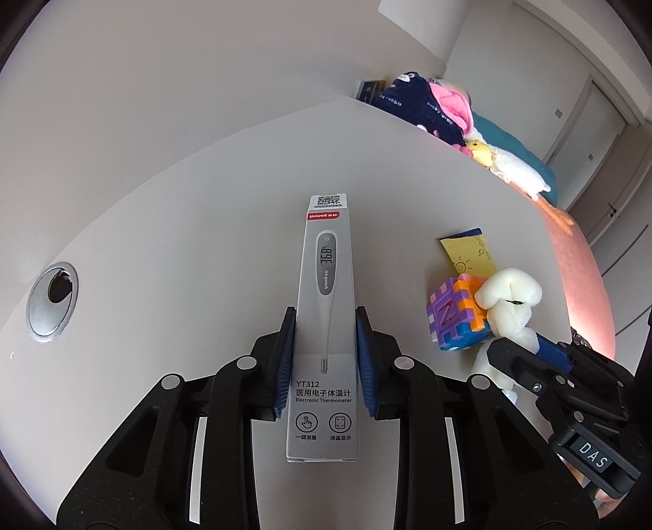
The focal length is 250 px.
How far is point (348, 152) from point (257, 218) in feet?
0.530

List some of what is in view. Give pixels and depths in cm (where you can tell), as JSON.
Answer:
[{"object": "metal cable grommet", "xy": [52, 303]}, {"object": "plush duck", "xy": [518, 166], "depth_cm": 121.2}, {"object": "grey electronic-thermometer box", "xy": [326, 253], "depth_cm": 13.4}, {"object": "white table", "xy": [184, 244], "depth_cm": 15.4}, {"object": "purple-and-orange puzzle cube", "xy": [452, 319], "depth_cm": 13.9}]

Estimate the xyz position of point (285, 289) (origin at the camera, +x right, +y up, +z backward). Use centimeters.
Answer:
(-2.6, -1.8, -15.5)

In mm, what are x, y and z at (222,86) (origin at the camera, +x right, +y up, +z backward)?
(-105, 174, -191)

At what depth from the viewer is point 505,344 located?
0.352 ft

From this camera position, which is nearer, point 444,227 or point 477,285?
point 477,285

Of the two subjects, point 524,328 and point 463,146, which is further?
point 463,146

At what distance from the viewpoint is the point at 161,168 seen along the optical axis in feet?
0.620

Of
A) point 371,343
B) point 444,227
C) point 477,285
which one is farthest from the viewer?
point 444,227

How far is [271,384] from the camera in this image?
2.83 inches

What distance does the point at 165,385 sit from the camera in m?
0.061

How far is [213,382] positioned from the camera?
0.216 ft

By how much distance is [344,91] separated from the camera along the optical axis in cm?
42.7

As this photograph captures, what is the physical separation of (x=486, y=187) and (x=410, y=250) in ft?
0.906

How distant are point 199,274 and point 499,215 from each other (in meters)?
0.379

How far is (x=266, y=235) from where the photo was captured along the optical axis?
17.7 cm

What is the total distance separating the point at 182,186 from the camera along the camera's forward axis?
186mm

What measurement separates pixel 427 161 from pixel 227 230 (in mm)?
305
